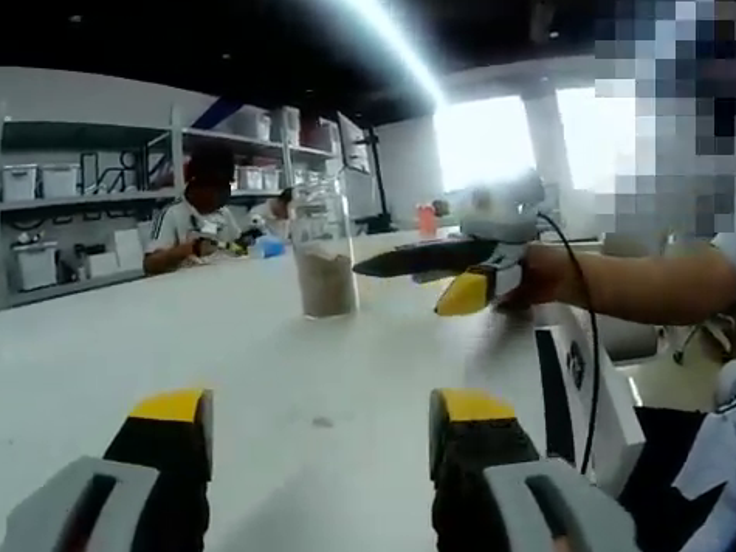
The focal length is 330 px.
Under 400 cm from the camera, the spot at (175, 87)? yes
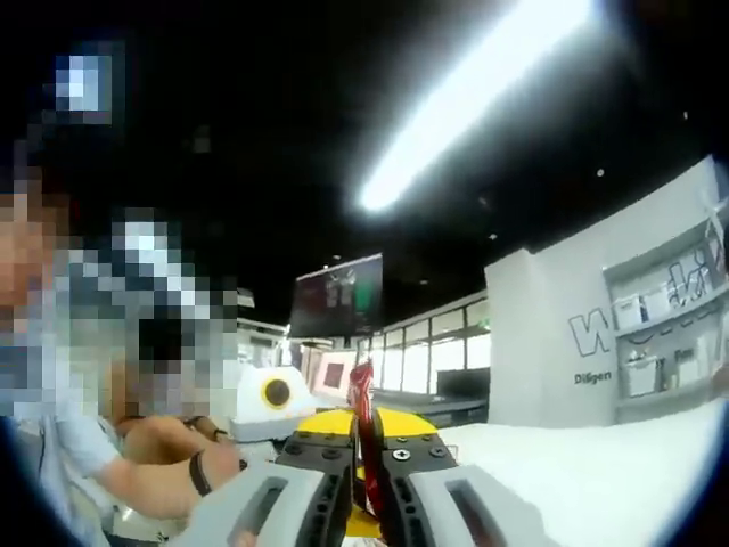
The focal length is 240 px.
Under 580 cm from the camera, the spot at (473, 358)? yes
